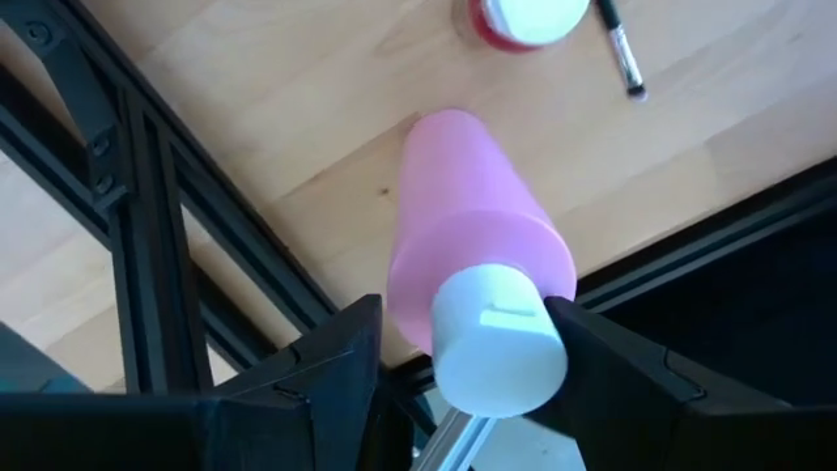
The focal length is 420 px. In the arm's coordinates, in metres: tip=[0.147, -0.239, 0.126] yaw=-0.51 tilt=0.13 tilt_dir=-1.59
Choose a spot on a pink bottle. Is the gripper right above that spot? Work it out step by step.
Pink bottle: at (480, 263)
Going straight down, the gripper lands at: (461, 313)
Error right in the picture ≈ 0.003 m
Error up in the picture ≈ 0.017 m
Picture right, in the arm's axes = (cos(yaw), sin(yaw)) = (cos(-0.51), sin(-0.51)) = (0.873, -0.488)
Picture up, in the arm's axes = (-sin(yaw), cos(yaw)) = (0.488, 0.873)
Move = error right * picture right + error up * picture up = 0.003 * (0.873, -0.488) + 0.017 * (0.488, 0.873) = (0.011, 0.013) m
Goal = tip + move = (0.147, -0.239) + (0.011, 0.013) = (0.158, -0.226) m
Distance to move = sqrt(0.011^2 + 0.013^2) = 0.017 m
Lined up (within 0.02 m)? 0.017 < 0.02, so yes
